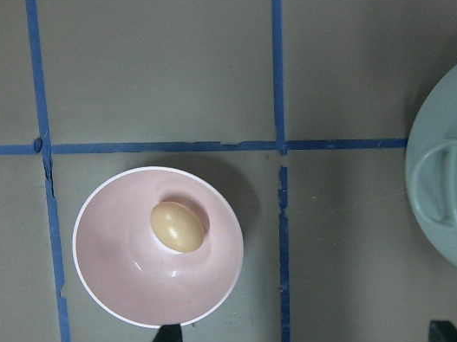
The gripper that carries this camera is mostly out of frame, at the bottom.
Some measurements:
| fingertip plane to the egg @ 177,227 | 22.4 cm |
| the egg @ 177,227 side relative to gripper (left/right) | Left |
